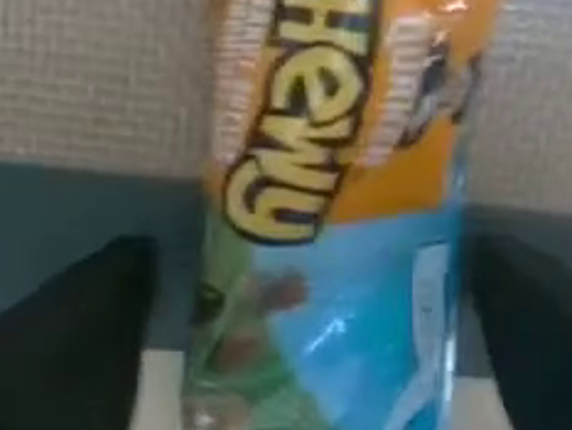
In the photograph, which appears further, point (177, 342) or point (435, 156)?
point (177, 342)

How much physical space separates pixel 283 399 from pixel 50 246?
3.8cm

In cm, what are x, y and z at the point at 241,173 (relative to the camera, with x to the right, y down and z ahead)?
(-0.5, -0.5, 9.2)

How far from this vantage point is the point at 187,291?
4.53 inches

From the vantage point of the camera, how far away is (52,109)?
104 mm

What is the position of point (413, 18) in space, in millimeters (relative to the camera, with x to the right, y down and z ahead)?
(14, -21, 85)

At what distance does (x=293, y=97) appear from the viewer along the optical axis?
0.088 meters

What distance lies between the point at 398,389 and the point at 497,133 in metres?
0.037

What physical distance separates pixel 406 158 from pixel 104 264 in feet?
0.123

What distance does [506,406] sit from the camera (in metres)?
0.102

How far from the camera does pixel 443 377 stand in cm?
10.4

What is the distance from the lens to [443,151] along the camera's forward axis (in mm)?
92

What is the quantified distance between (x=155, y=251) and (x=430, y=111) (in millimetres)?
42

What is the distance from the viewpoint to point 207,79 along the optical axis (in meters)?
0.104

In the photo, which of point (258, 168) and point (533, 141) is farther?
point (533, 141)

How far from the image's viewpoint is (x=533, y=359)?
3.70 inches

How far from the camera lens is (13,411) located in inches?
2.48

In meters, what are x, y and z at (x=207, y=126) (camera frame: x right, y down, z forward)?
(-0.011, -0.012, 0.106)

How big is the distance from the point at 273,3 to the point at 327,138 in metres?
0.016

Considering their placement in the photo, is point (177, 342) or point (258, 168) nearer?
point (258, 168)
